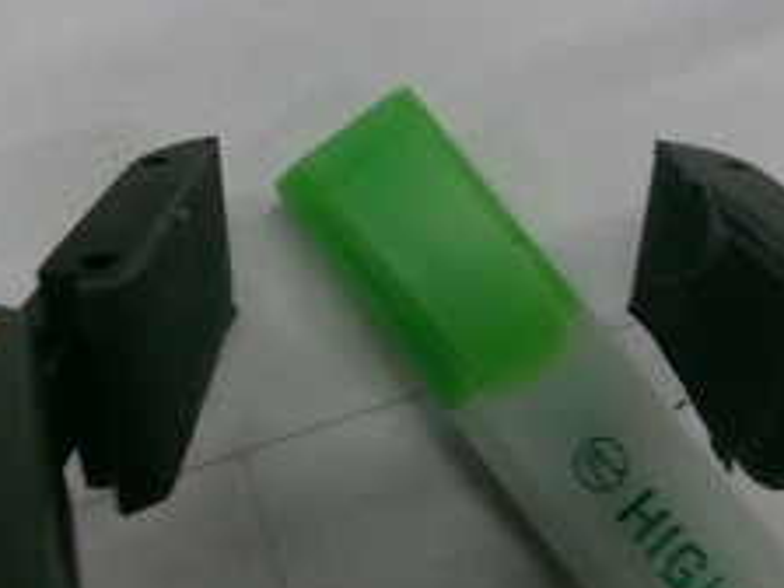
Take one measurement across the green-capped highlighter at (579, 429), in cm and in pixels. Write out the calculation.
Actual size ≈ 2.3 cm
Edges: (506, 489), (640, 381)
Size in pixels = √((640 − 506)² + (489 − 381)²) = 172 px
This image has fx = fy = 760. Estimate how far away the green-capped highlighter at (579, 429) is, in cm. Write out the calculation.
Distance = focal length × actual size ÷ size in pixels = 760 × 2.3 ÷ 172 = 10.2 cm
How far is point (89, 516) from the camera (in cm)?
10.6
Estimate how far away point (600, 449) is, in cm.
9.9
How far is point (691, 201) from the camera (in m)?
0.089
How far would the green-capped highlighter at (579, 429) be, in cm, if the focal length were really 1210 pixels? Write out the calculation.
Distance = focal length × actual size ÷ size in pixels = 1210 × 2.3 ÷ 172 = 16.2 cm
